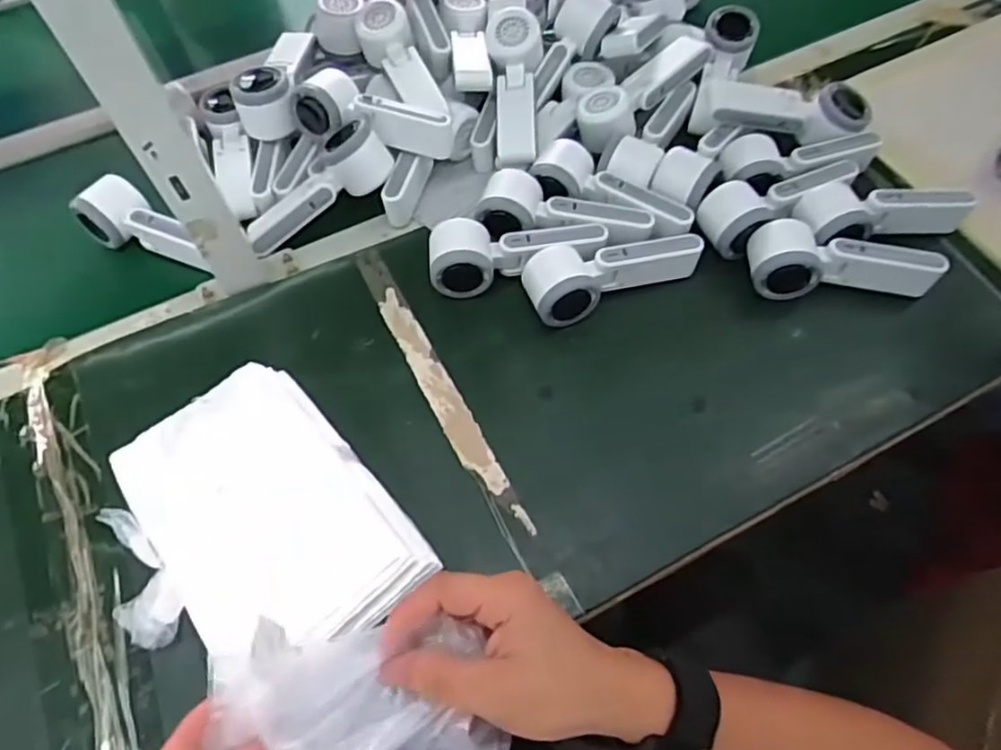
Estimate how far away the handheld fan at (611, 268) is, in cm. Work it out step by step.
Endpoints: (531, 303), (698, 236)
Real size ≈ 16.8 cm
Apparent size = √((698 - 531)² + (303 - 236)²) = 180 px
Focal length ≈ 650 px
Distance = focal length · real size / apparent size = 650 · 16.8 / 180 = 60.7 cm
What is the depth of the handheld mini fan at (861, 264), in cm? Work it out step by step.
Endpoints: (747, 260), (948, 260)
Real size ≈ 18.5 cm
Apparent size = 948 - 747 = 201 px
Distance = focal length · real size / apparent size = 650 · 18.5 / 201 = 59.8 cm
